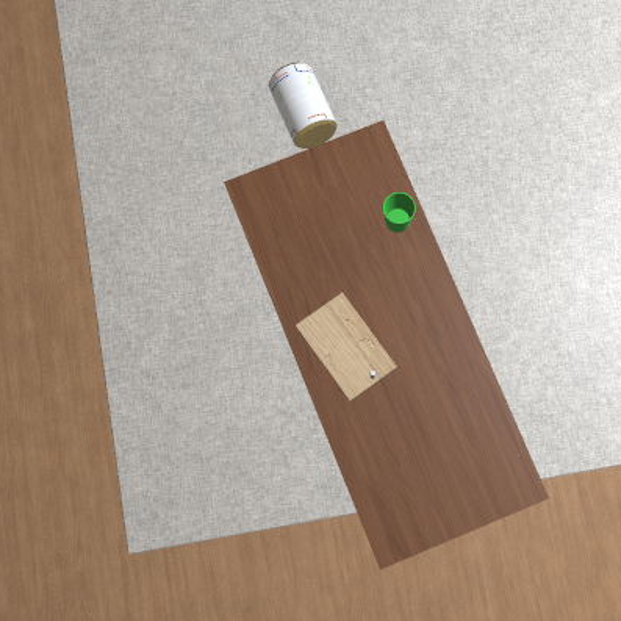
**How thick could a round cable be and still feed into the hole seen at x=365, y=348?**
1.1 in

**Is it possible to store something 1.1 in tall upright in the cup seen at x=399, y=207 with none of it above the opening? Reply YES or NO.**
YES

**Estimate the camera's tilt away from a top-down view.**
13 degrees

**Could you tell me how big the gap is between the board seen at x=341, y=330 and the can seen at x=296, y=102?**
9.5 in

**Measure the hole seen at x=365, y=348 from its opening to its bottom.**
0.2 in

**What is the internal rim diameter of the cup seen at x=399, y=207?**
1.8 in

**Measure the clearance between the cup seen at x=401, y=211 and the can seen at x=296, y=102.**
5.7 in

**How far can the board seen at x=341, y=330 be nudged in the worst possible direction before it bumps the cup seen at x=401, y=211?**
5.0 in

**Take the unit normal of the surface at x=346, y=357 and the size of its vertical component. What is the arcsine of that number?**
90 degrees

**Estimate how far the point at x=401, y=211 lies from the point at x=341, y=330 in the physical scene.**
8.5 in

